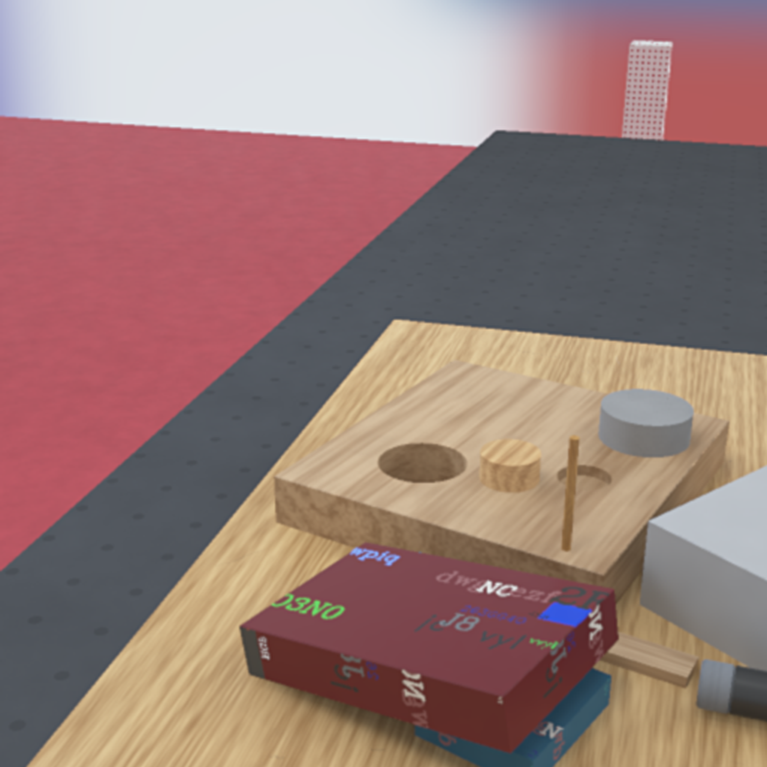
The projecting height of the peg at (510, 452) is 1.4 centimeters.
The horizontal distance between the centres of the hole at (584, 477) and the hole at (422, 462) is 8.0 centimeters.
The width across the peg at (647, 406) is 4.7 centimeters.
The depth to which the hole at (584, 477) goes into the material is 0.6 centimeters.
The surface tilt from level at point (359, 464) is 0°.
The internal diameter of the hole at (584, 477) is 2.7 centimeters.
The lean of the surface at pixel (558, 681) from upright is 10°.
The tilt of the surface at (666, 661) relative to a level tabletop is 1°.
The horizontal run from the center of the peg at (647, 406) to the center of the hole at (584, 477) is 5.9 centimeters.
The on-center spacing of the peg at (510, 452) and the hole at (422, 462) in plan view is 4.5 centimeters.
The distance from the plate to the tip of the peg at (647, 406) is 1.8 centimeters.
